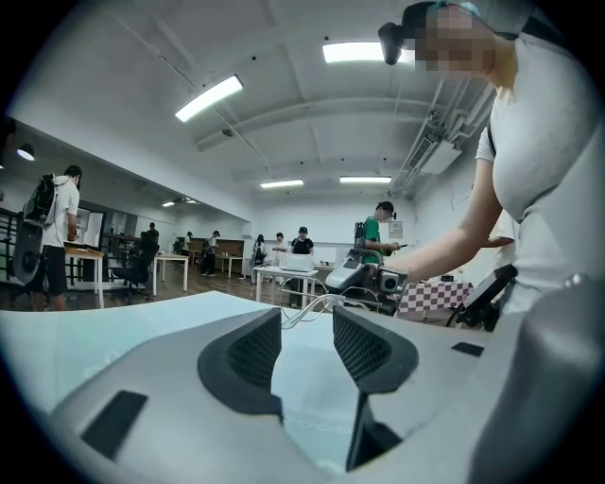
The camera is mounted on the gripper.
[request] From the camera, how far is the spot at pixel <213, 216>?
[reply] Maybe 201.7 inches.
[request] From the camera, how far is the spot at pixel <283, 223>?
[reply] Maybe 193.6 inches.
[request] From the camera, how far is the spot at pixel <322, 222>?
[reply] Maybe 182.0 inches.
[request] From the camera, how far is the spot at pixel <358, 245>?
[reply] Maybe 66.0 inches.
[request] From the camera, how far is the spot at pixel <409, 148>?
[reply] Maybe 98.3 inches.
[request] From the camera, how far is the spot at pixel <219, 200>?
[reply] Maybe 143.9 inches.
